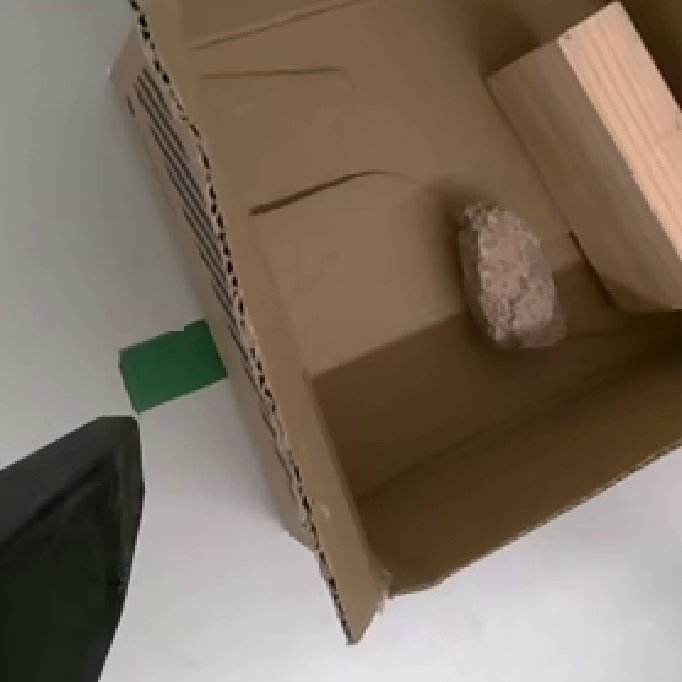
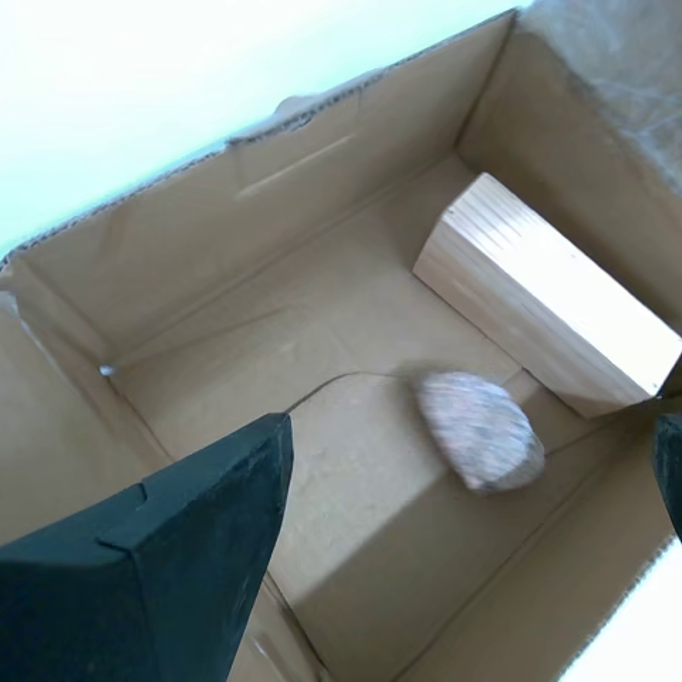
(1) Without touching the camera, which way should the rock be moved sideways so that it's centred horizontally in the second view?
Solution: Left
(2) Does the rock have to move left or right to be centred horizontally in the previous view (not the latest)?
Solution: Left
